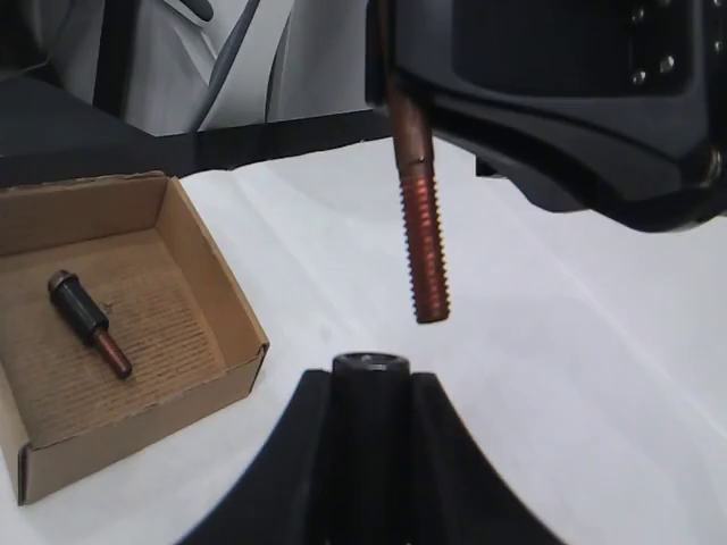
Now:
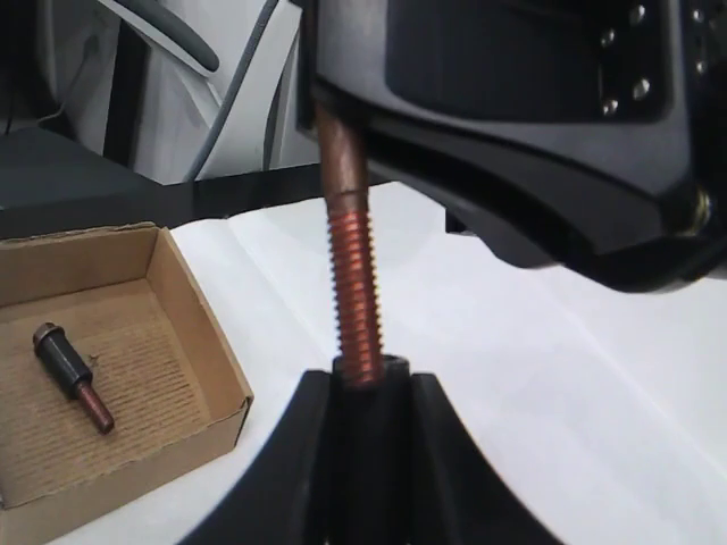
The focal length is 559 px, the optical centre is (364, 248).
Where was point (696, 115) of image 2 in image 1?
moved
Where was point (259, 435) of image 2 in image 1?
[272, 384]
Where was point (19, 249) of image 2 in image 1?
[30, 196]
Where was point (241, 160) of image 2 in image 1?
[243, 112]
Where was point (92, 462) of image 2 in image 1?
[113, 406]
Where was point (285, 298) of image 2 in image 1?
[293, 250]
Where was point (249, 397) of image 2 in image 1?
[265, 344]
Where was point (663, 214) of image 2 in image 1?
moved
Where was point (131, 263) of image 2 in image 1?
[140, 213]
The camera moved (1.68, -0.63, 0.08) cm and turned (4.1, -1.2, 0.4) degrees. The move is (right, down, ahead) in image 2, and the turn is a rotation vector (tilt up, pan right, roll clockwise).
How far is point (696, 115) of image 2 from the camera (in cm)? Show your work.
Same point in image 1: it moved, so can't triangulate
Depth: about 10.8 cm
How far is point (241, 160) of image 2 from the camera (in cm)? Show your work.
Same point in image 1: (243, 112)
Lens distortion: small
With the camera's turn undone = (243, 112) rotated by (-4.1, 1.2, -0.4) degrees = (256, 155)
Parallax in x = 256 - 241 = 15 px
Pixels from centre = 256 - 364 = -108 px
Depth = (focal length * move right - pixels from centre * move ahead) / parallax = (559 * 1.68 - (-108) * 0.08) / 15 = (939.12 - (-8.64)) / 15 = 947.76 / 15 = 63.2 cm
